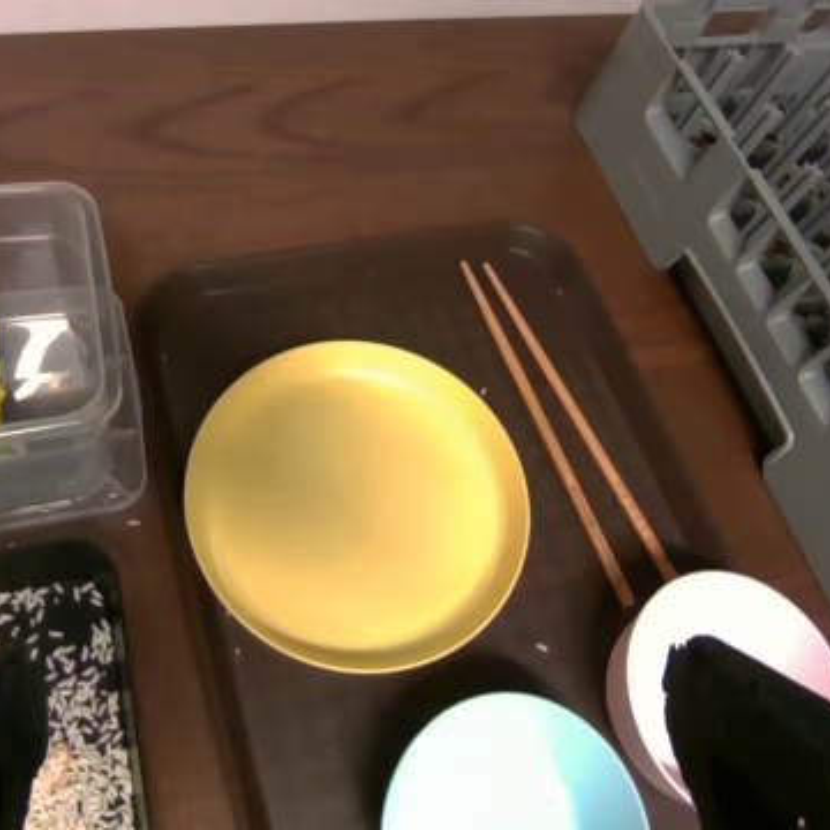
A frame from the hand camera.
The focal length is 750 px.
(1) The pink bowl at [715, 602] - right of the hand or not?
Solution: Yes.
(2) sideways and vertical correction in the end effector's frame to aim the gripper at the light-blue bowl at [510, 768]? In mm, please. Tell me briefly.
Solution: Shift 77 mm to the right and 233 mm down.
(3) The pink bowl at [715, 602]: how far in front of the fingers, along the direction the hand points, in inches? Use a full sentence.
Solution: Only counting the approach direction, the pink bowl at [715, 602] is forward of the fingertip plane by 9.2 in.
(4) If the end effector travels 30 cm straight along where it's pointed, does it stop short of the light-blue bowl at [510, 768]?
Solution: No.
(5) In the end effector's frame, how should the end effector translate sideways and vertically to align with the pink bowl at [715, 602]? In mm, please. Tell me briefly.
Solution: It's 190 mm to the right and 185 mm down.
